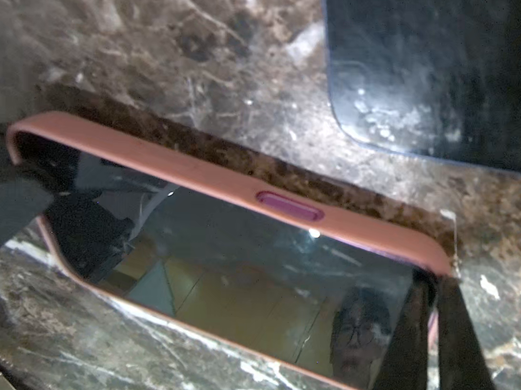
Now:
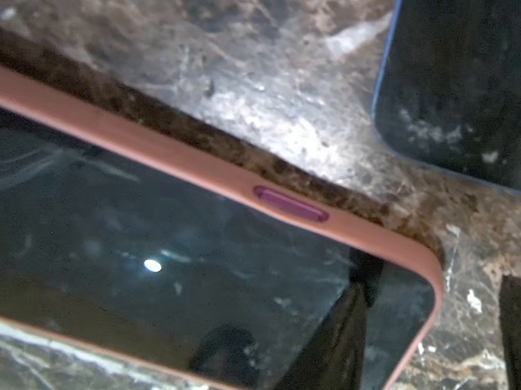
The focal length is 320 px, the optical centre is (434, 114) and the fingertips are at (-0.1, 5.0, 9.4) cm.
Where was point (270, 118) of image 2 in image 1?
[263, 128]
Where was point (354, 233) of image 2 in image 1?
[348, 228]
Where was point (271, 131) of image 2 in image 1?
[266, 139]
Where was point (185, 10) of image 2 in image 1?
[180, 47]
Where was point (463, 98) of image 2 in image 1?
[410, 78]
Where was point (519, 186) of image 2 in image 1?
[495, 164]
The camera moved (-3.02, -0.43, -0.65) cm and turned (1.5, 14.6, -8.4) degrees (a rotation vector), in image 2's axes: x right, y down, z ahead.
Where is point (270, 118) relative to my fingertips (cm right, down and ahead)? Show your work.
Same point in image 1: (263, 128)
Lens distortion: small
Corrected for the turn = (263, 128) rotated by (-1.5, -14.6, 8.4) degrees = (138, 103)
Shift in x = 138 - 270 = -132 px
Pixels from centre = 138 - 434 = -296 px
Depth = (focal length × move right - pixels from centre × move ahead) / shift = (320 × (-3.02) - (-296) × (-0.65)) / (-132) = (-966.4 - 192.4) / (-132) = -1158.8 / (-132) = 8.8 cm
Right of the camera = (x - centre x) × depth / focal length = (270 - 434) × 8.8 / 320 = -4.5 cm
Down from the camera = (y - centre y) × depth / focal length = (118 - 114) × 8.8 / 320 = 0.1 cm
Offset = (right, down, depth) - fingertips = (-4.5, 0.1, 8.8) - (-0.1, 5.0, 9.4) = (-4.4, -4.9, -0.6) cm
If I closed now, would that point be between the fingertips? no
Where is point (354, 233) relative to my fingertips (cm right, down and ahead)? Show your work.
Same point in image 1: (348, 228)
Lens distortion: small
Corrected for the turn = (348, 228) rotated by (-1.5, -14.6, 8.4) degrees = (231, 230)
Shift in x = 231 - 354 = -123 px
Pixels from centre = 231 - 434 = -203 px
Depth = (focal length × move right - pixels from centre × move ahead) / shift = (320 × (-3.02) - (-203) × (-0.65)) / (-123) = (-966.4 - 131.95) / (-123) = -1098.35 / (-123) = 8.9 cm
Right of the camera ≈ -2.2 cm
Down from the camera ≈ 3.1 cm
Offset = (right, down, depth) - fingertips = (-2.2, 3.1, 8.9) - (-0.1, 5.0, 9.4) = (-2.1, -1.9, -0.5) cm
If I closed now, would that point be between the fingertips? no
